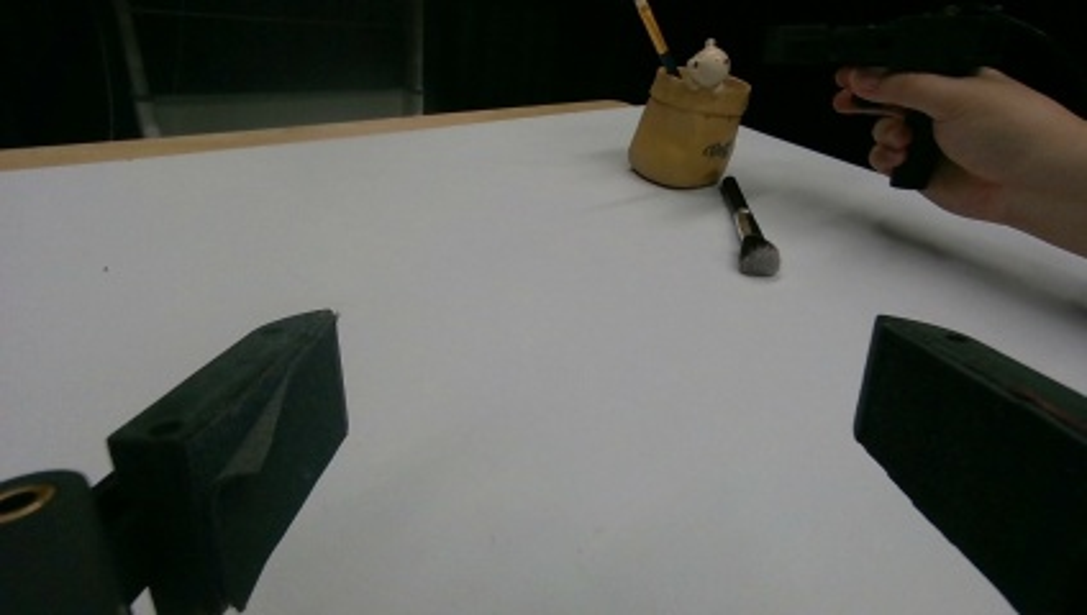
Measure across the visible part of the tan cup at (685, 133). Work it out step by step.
Real size ≈ 7.5 cm
Opposite edges: (668, 186), (701, 87)
Size in the image = √((701 - 668)² + (186 - 87)²) = 104 px
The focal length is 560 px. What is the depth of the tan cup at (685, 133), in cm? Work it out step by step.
Distance from the camera = focal length × real size / size in the image = 560 × 7.5 / 104 = 40.4 cm
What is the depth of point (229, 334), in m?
0.222
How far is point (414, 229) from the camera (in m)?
0.322
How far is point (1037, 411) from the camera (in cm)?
6.2
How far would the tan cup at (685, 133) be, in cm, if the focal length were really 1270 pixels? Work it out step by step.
Distance from the camera = focal length × real size / size in the image = 1270 × 7.5 / 104 = 91.6 cm
